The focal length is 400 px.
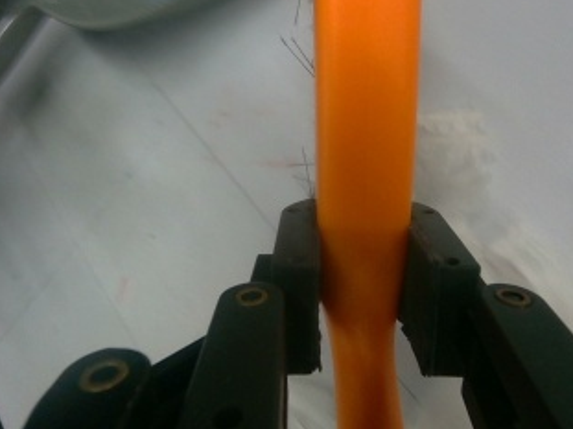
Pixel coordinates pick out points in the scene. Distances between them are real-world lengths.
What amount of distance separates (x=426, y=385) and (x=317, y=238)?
0.268 feet

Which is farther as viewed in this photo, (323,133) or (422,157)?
(422,157)

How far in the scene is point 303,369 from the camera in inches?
3.15

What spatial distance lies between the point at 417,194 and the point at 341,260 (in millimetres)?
61

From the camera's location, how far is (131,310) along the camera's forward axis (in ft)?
0.654

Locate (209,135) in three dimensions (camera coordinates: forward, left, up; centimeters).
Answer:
(18.6, 3.5, 3.6)

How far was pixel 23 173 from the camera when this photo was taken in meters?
0.243

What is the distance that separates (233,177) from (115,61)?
0.325 ft

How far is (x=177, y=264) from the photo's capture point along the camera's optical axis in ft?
0.619

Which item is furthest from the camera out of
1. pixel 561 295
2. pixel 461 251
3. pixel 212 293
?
pixel 212 293

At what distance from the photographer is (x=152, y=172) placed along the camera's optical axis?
0.657 feet

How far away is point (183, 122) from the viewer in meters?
0.193

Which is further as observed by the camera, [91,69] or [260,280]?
[91,69]

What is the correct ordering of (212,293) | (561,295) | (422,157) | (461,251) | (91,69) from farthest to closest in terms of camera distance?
1. (91,69)
2. (212,293)
3. (422,157)
4. (561,295)
5. (461,251)

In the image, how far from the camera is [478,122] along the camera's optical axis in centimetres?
13.2

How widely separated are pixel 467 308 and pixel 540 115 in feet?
0.284

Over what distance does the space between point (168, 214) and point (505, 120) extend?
148mm

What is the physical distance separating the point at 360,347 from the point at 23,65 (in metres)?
0.262

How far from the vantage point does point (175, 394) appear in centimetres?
6.6

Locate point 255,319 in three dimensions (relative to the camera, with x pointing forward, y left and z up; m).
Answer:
(0.066, 0.005, -0.017)

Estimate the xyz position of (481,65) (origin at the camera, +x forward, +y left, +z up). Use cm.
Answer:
(13.3, -6.8, 5.2)

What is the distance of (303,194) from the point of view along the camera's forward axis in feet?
0.533

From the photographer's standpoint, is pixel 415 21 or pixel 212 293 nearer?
pixel 415 21
